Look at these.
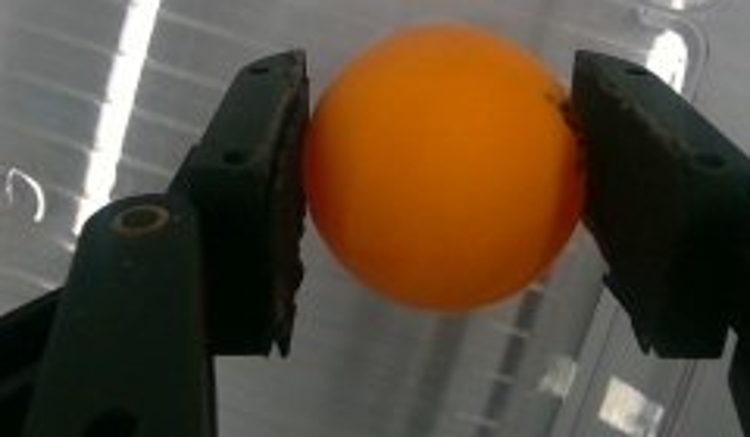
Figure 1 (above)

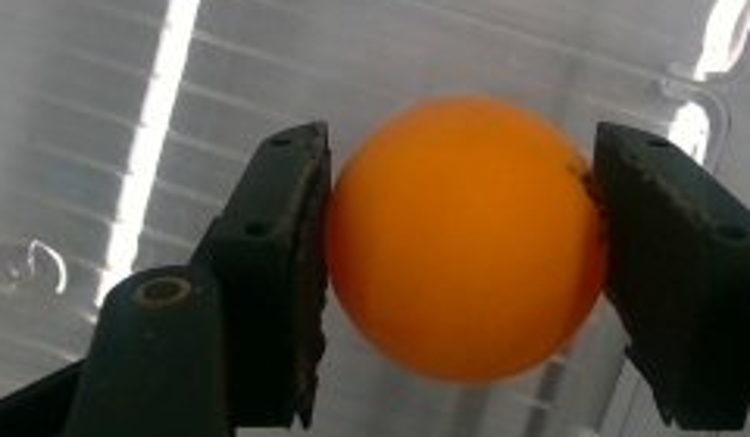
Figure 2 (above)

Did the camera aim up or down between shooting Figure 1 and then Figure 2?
up

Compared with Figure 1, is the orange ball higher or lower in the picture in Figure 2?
lower

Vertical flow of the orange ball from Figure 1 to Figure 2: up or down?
down

